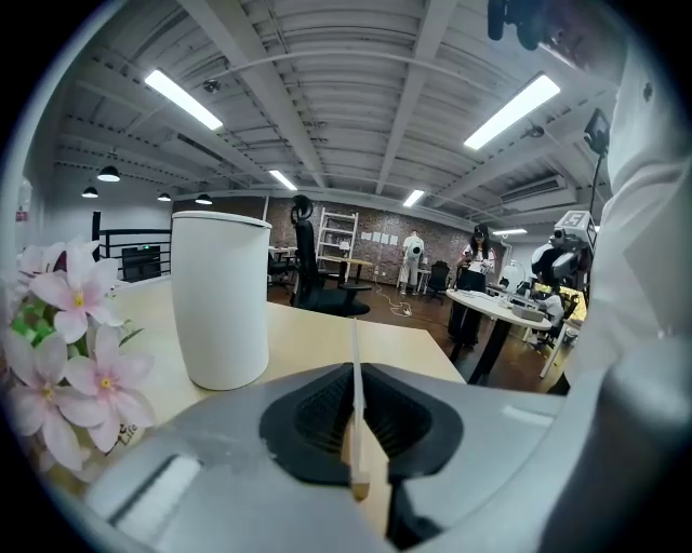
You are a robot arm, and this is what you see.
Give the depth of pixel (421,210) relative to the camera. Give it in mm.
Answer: 4372
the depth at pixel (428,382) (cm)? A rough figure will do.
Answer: 7
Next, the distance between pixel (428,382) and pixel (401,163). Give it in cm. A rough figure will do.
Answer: 376
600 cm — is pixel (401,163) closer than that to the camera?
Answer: Yes
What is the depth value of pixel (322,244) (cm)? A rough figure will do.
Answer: 461
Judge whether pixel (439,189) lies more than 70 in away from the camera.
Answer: Yes
